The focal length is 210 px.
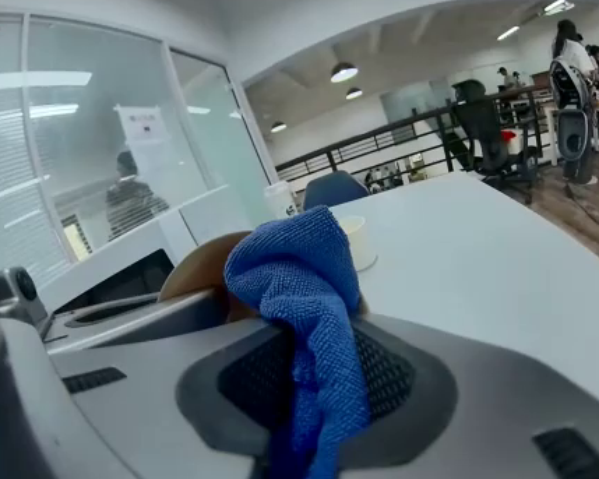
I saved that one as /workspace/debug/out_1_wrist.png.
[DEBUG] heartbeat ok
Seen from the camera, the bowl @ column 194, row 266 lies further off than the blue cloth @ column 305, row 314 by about 2 centimetres.
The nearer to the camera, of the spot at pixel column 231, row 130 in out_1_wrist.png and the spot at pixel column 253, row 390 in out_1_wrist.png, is the spot at pixel column 253, row 390 in out_1_wrist.png.
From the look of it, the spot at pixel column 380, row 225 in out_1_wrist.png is 54 centimetres from the camera.
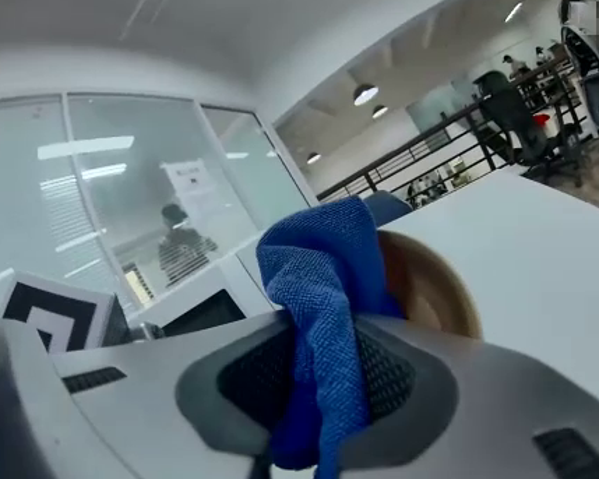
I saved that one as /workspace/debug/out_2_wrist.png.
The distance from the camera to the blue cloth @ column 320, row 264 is 10 centimetres.
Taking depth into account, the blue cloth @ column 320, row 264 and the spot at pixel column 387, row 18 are 271 centimetres apart.
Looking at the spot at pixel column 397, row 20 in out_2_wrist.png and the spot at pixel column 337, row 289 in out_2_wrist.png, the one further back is the spot at pixel column 397, row 20 in out_2_wrist.png.
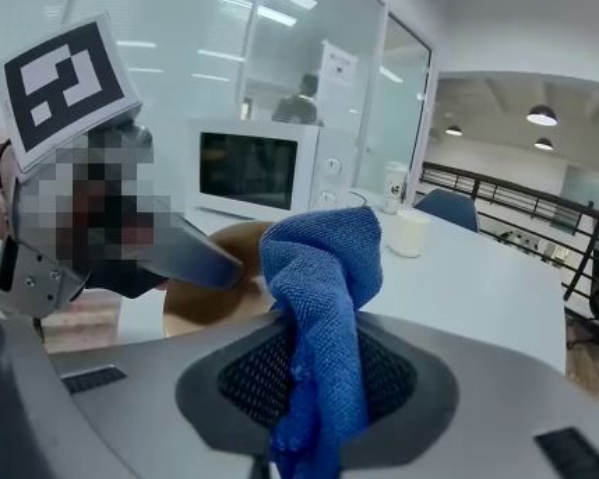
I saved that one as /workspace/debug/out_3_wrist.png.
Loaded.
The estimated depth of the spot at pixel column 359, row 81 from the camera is 133 centimetres.
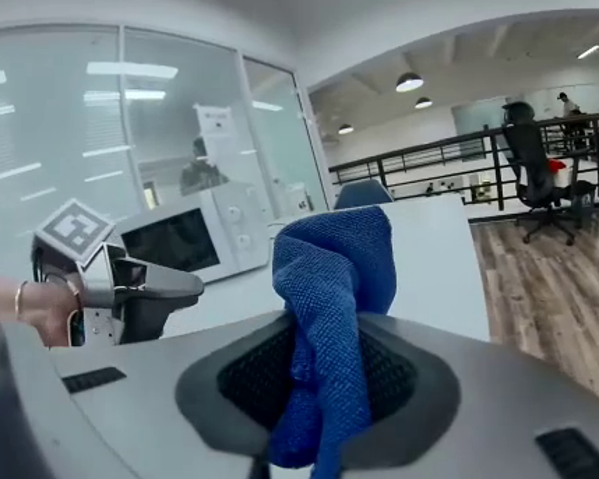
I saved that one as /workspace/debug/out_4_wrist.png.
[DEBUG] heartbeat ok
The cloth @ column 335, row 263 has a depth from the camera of 10 centimetres.
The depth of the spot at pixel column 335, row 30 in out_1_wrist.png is 149 centimetres.
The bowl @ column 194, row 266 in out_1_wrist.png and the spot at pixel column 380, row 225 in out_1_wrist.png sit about 51 centimetres from each other.
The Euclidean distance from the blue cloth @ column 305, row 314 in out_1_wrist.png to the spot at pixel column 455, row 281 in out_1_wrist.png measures 30 centimetres.
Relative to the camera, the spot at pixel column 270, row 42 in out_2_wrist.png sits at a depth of 191 centimetres.
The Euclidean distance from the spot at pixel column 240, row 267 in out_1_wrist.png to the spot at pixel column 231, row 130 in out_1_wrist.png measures 214 centimetres.
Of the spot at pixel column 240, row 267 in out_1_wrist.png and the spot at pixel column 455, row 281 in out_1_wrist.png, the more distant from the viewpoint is the spot at pixel column 455, row 281 in out_1_wrist.png.
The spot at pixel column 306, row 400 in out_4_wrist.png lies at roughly 9 centimetres from the camera.
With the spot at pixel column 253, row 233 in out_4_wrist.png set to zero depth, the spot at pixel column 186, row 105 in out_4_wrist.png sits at 71 centimetres.
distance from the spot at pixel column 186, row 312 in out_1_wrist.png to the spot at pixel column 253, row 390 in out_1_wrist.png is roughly 5 centimetres
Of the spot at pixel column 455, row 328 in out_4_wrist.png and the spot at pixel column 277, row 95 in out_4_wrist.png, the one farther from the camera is the spot at pixel column 277, row 95 in out_4_wrist.png.
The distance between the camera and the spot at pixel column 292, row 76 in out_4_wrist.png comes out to 207 centimetres.
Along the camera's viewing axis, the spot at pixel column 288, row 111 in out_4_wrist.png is 209 centimetres out.
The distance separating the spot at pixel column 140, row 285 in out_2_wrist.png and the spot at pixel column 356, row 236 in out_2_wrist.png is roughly 122 centimetres.
